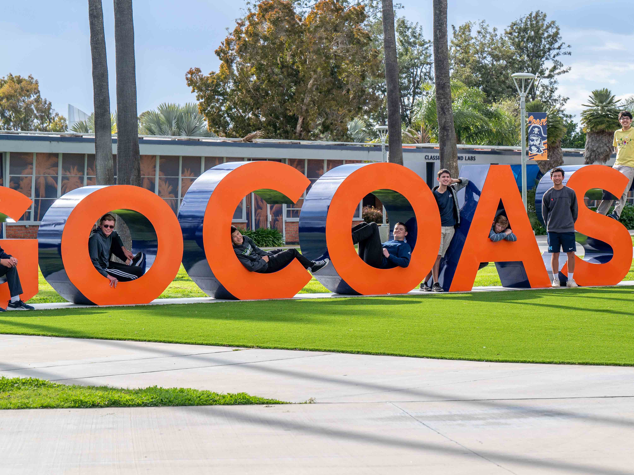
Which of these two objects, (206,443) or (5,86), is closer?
(206,443)

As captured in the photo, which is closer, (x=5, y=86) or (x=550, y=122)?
(x=550, y=122)

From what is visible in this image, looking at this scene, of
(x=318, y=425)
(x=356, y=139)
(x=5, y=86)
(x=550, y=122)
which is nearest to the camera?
(x=318, y=425)

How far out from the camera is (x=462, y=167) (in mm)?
14945

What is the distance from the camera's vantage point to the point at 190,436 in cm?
505

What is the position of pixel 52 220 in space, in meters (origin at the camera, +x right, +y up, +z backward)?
(-3.57, 0.24, -11.80)

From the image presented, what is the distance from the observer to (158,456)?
466 centimetres

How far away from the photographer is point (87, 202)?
38.9 ft

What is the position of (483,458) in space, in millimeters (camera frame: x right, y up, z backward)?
(875, -1159, -4607)

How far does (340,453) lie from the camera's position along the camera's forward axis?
15.5ft

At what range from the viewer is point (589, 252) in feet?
50.4

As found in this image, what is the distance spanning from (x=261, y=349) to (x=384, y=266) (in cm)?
578

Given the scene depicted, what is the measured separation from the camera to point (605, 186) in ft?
48.1

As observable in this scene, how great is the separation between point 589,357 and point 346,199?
6181mm

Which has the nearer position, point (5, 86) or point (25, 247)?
point (25, 247)

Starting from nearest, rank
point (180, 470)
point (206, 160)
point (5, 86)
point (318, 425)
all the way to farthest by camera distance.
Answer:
point (180, 470) < point (318, 425) < point (206, 160) < point (5, 86)

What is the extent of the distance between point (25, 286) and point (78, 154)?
1699 cm

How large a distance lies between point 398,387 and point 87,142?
2327 centimetres

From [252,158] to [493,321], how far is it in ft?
69.0

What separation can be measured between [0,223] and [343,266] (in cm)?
1798

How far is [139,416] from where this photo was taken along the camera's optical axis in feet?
18.1

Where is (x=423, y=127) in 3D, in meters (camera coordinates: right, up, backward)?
(5.22, 5.42, -42.68)

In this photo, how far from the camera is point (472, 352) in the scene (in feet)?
25.3
